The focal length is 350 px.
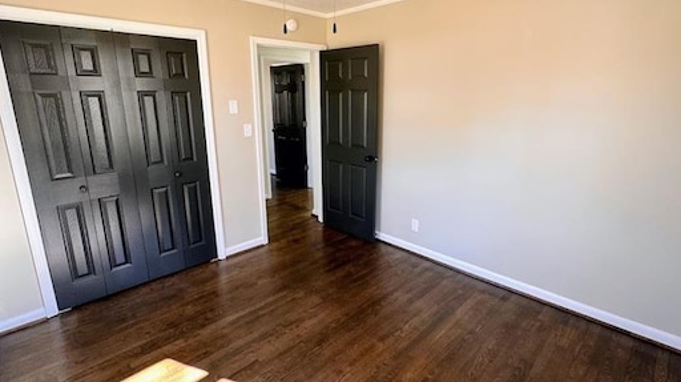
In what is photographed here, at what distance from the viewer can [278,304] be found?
104 inches

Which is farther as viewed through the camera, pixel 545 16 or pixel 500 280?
pixel 500 280

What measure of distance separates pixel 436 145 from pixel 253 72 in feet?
5.87

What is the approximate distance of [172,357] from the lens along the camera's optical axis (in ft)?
6.98

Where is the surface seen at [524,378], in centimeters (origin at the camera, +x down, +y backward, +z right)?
(102, -194, 101)

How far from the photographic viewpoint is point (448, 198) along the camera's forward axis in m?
3.02

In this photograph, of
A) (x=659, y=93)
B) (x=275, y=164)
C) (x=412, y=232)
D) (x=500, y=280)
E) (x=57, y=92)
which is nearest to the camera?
(x=659, y=93)

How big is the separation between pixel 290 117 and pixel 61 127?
3359mm

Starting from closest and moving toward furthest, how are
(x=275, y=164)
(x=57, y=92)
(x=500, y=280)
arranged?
(x=57, y=92) < (x=500, y=280) < (x=275, y=164)

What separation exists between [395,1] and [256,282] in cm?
270

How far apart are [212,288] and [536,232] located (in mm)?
2536

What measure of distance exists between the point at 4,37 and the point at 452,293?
3412 millimetres

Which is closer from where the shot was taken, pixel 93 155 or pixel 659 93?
pixel 659 93

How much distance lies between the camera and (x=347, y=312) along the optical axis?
8.30 feet

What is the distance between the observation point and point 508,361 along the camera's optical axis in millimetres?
2062

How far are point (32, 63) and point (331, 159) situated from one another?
251 cm

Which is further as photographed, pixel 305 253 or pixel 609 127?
pixel 305 253

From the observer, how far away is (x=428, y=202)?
3184 millimetres

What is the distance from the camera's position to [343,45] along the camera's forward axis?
3529mm

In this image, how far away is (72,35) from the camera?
2.25 meters

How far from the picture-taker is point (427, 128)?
303 cm

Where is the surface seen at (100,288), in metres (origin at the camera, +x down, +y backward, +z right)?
(0.72, -2.69, -1.80)

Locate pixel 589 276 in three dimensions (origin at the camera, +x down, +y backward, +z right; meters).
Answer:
(0.58, -2.37, 1.70)
